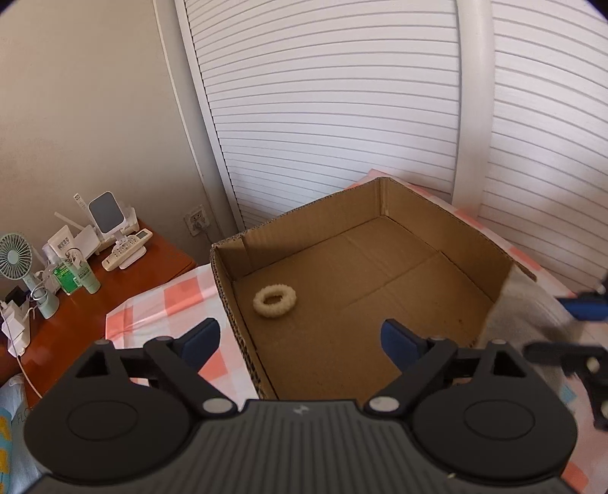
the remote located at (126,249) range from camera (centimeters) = 53.8
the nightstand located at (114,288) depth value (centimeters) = 48.8
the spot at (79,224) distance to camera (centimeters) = 62.7
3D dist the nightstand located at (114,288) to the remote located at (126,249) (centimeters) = 9.6
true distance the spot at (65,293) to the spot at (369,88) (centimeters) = 77.7
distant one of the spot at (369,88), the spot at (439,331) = spot at (369,88)
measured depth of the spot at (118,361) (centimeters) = 7.1
